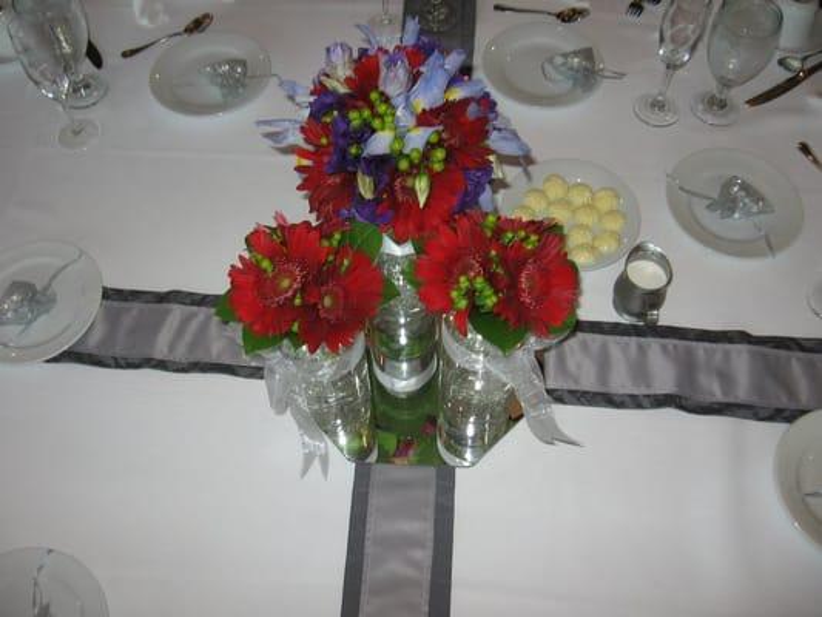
### Tell me if the glass jar vase at (332, 394) would slide into a 6cm opening without touching the sides.
no

### Teleop here, how wide is the bridal bouquet so I can set the jaws? Answer in a sentence.
It's about 24.5cm across.

### What's the minimum gripper opening that fits around the white plate at (591, 179)? Tell me briefly.
About 17.1cm, judging by the image.

### Say how far the white plate at (591, 179) is from the small white saucer at (801, 472). Tell me briefly.
44.8cm or so.

